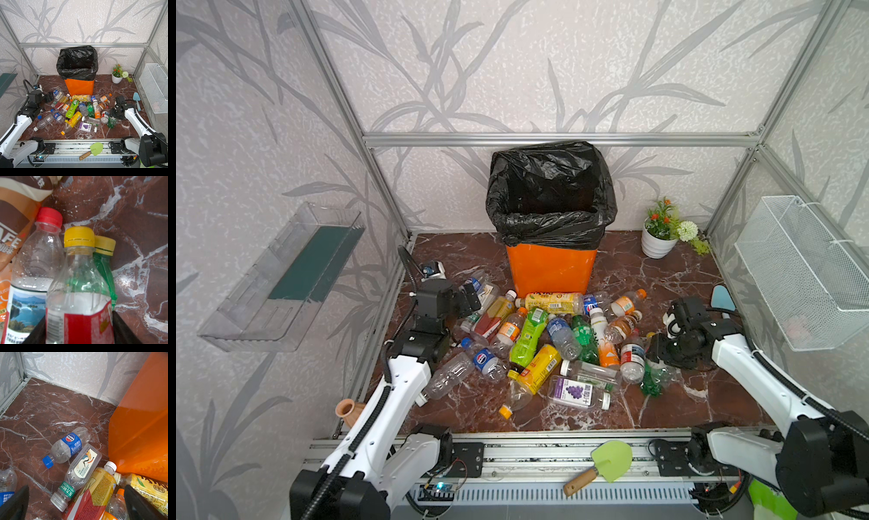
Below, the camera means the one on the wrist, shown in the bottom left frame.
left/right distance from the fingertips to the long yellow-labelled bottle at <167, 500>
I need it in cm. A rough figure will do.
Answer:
For the long yellow-labelled bottle at <167, 500>: 22 cm to the right.
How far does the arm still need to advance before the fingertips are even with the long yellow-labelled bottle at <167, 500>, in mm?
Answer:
Approx. 85 mm.
